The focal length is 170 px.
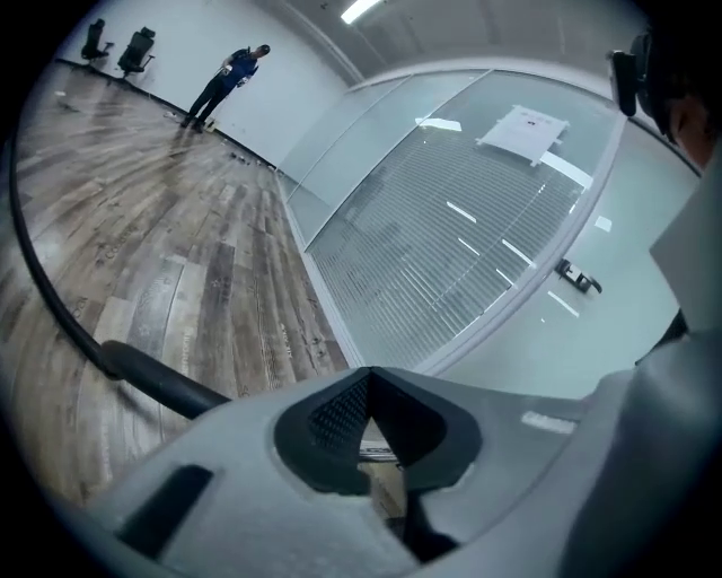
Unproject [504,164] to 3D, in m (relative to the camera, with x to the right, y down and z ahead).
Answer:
(0.652, -0.588, 0.559)

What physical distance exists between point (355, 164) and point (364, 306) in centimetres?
118.9

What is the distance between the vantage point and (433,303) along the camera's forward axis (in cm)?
62.9

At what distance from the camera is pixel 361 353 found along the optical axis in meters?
0.763

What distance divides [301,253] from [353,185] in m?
0.642

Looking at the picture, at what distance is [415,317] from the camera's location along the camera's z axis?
0.657m

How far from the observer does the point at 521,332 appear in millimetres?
417

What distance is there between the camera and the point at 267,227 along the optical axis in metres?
1.163

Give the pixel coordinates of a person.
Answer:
[226, 80]

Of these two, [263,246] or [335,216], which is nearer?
[263,246]

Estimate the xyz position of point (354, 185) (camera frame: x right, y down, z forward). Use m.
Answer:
(-0.078, -0.761, 1.140)

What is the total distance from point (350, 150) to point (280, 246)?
1.142 metres

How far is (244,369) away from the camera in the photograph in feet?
1.354

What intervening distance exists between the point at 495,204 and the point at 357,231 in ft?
2.376

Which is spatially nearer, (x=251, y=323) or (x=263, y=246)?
(x=251, y=323)

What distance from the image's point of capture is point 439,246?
672 mm

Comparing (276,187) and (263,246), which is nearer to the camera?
(263,246)

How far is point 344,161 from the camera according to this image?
135.2 cm
